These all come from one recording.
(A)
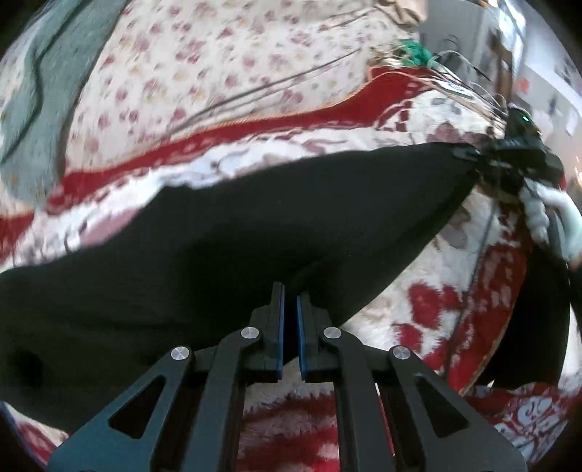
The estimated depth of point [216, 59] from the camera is thirty-two centimetres.
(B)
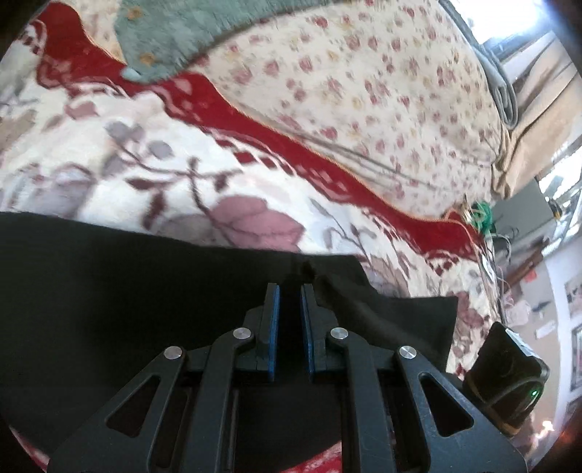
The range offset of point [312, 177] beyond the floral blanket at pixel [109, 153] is nineteen centimetres.
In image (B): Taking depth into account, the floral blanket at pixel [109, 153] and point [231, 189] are twelve centimetres apart.
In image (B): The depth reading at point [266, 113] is thirty-four centimetres.
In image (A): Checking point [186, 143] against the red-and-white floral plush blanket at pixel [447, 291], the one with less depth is the red-and-white floral plush blanket at pixel [447, 291].
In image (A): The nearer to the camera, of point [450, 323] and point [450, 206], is point [450, 323].
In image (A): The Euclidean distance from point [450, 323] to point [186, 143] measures forty-two centimetres.
